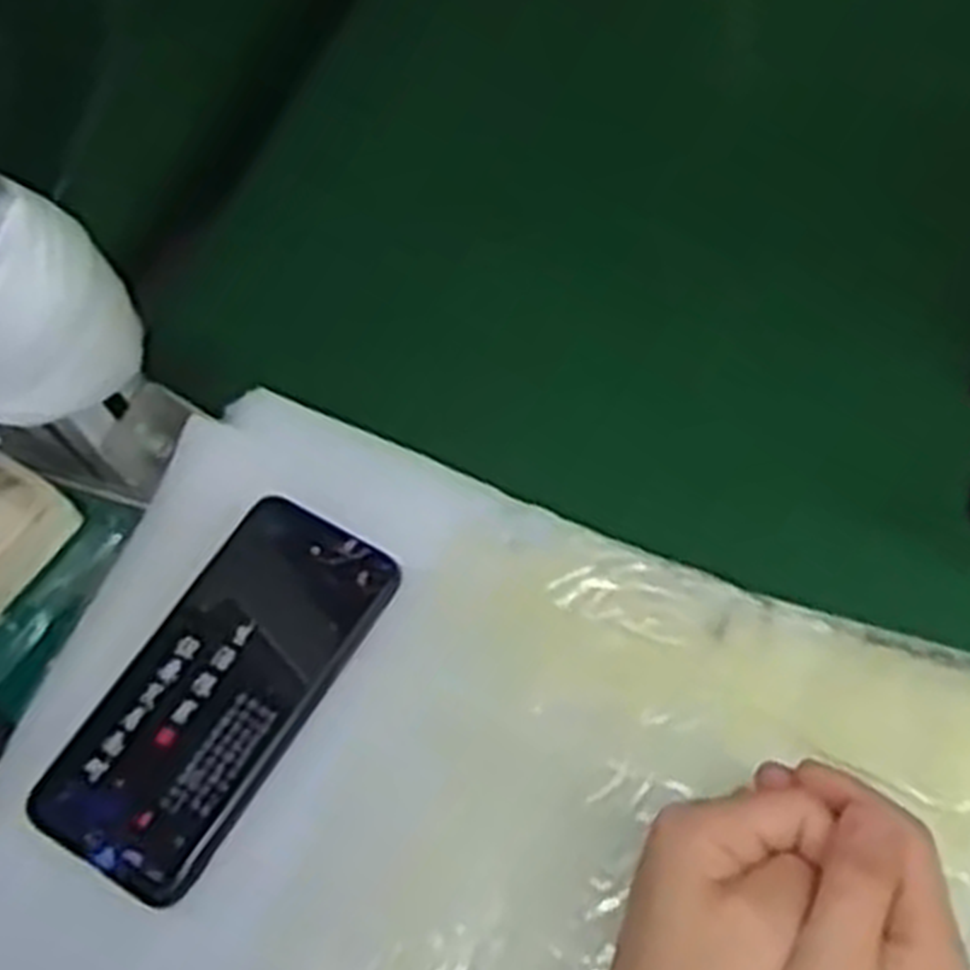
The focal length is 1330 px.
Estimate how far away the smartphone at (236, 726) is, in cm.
53.9
